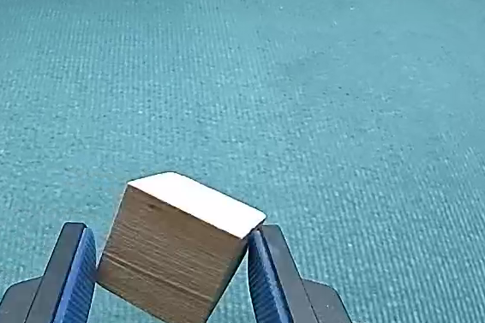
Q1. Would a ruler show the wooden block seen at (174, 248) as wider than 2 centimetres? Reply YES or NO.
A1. YES

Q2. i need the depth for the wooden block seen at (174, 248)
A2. Estimated at 4.6 inches.

